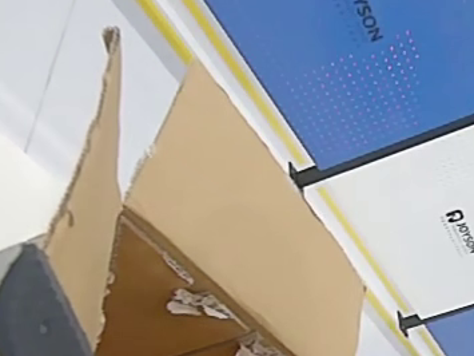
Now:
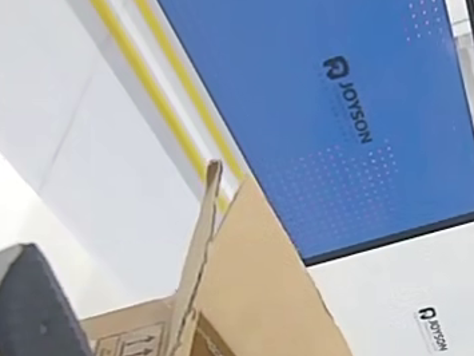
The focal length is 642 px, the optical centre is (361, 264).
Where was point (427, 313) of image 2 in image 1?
[455, 216]
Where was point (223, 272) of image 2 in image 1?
[173, 176]
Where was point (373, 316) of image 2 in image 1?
[399, 223]
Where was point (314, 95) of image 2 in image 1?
out of view
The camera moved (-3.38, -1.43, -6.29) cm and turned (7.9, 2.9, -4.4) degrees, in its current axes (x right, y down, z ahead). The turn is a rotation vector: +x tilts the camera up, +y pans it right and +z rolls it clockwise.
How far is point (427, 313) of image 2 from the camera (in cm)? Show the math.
Same point in image 1: (455, 216)
Lens distortion: small
Corrected for the turn = (455, 216) rotated by (-7.9, -2.9, 4.4) degrees = (422, 311)
Disparity in x = 422 - 427 = -5 px, too small to triangulate
Depth by eye ≈ 331.3 cm
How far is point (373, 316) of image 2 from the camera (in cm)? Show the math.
Same point in image 1: (399, 223)
Lens distortion: small
Corrected for the turn = (399, 223) rotated by (-7.9, -2.9, 4.4) degrees = (366, 313)
Disparity in x = 366 - 373 = -7 px, too small to triangulate
Depth by eye ≈ 333.0 cm
